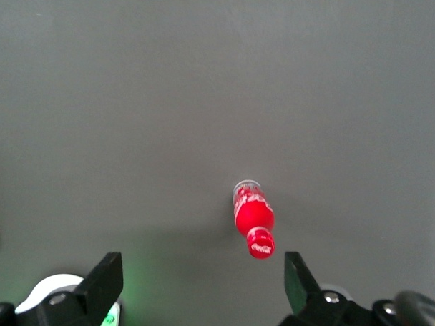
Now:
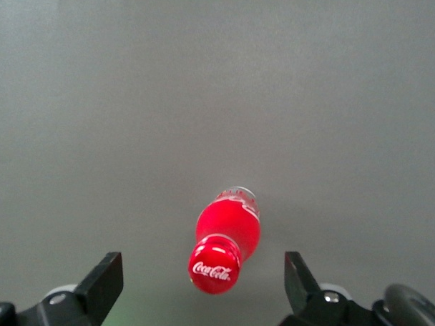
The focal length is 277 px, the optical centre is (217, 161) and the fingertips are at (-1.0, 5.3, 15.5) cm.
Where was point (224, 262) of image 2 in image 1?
[267, 243]
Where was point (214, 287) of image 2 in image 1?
[262, 255]
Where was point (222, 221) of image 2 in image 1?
[259, 218]
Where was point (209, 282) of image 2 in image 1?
[259, 254]
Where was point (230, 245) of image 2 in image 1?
[268, 234]
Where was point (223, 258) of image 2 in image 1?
[267, 241]
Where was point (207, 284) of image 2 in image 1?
[259, 254]
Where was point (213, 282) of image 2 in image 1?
[261, 253]
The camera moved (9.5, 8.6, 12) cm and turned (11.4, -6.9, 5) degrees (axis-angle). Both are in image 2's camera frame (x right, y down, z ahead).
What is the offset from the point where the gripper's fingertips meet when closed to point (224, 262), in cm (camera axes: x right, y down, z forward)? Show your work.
Match in image 1: (267, 243)
Lens distortion: small
Without the rotation = (267, 243) rotated by (-11.4, 6.9, -5) degrees = (319, 305)
Disparity in x = 319 - 224 = 95 px
Pixels from centre = 319 - 217 = 102 px
Depth = (focal length * move right - pixels from centre * move ahead) / disparity = (277 * 9.5 - 102 * 12) / 95 = (2631.5 - 1224) / 95 = 1407.5 / 95 = 14.8 cm
Right of the camera = (x - centre x) * depth / focal length = (224 - 217) * 14.8 / 277 = 0.4 cm
Down from the camera = (y - centre y) * depth / focal length = (262 - 161) * 14.8 / 277 = 5.4 cm
Offset = (right, down, depth) - fingertips = (0.4, 5.4, 14.8) - (-1.0, 5.3, 15.5) = (1.4, 0.1, -0.7) cm
Between the fingers? yes
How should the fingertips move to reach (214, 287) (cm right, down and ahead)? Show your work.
Match in image 1: (262, 255)
Lens distortion: small
Without the rotation = (262, 255) rotated by (-11.4, 6.9, -5) degrees = (315, 319)
Disparity in x = 315 - 214 = 101 px
Pixels from centre = 315 - 217 = 98 px
Depth = (focal length * move right - pixels from centre * move ahead) / disparity = (277 * 9.5 - 98 * 12) / 101 = (2631.5 - 1176) / 101 = 1455.5 / 101 = 14.4 cm
Right of the camera = (x - centre x) * depth / focal length = (214 - 217) * 14.4 / 277 = -0.2 cm
Down from the camera = (y - centre y) * depth / focal length = (287 - 161) * 14.4 / 277 = 6.6 cm
Offset = (right, down, depth) - fingertips = (-0.2, 6.6, 14.4) - (-1.0, 5.3, 15.5) = (0.8, 1.3, -1.1) cm
Between the fingers? maybe
